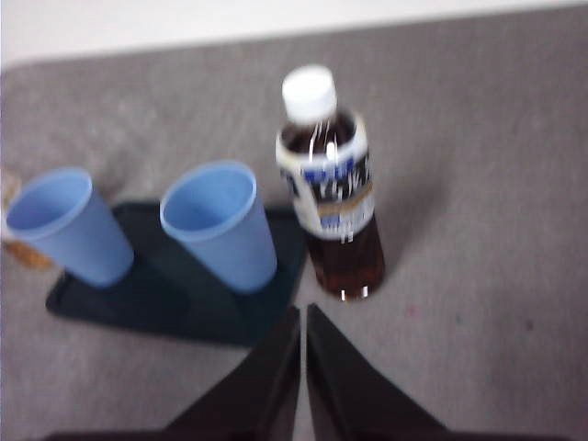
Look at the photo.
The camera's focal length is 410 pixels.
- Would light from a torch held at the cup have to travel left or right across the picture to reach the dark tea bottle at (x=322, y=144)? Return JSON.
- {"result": "right"}
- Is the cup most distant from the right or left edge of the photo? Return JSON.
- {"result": "right"}
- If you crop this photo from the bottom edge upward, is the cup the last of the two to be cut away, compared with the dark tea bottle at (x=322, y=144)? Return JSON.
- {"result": "no"}
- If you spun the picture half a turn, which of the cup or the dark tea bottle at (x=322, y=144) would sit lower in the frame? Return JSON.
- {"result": "the dark tea bottle"}
